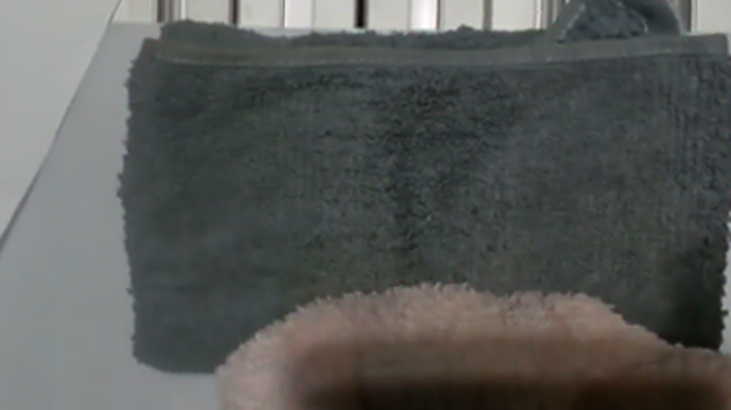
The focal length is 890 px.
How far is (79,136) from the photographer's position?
320 mm

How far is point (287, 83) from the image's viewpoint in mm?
265

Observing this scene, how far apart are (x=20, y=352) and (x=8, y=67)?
0.337ft

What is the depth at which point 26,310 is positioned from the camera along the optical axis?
0.313m

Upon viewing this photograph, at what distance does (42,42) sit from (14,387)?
12.5 cm

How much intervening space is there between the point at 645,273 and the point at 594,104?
0.054 meters

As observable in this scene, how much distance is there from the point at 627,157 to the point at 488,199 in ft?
0.143

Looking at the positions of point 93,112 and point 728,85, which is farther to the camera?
point 93,112

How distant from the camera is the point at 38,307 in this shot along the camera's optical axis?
31.3 centimetres

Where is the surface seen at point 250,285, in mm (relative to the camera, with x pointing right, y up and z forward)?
(-36, -25, 275)

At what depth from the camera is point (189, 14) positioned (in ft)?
1.073

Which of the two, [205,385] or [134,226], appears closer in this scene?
[134,226]

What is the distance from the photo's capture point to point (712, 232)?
0.275 meters

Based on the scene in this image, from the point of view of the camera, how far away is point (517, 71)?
0.278 meters

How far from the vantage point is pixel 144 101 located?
0.258m

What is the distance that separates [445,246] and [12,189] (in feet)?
0.517

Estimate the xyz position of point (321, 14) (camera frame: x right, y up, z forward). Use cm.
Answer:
(-1.6, 6.9, 32.9)

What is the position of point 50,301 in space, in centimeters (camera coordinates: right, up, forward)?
(-11.4, -3.5, 31.4)

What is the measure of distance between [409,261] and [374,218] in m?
0.018

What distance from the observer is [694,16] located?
1.095 feet

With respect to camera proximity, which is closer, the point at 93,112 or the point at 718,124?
the point at 718,124
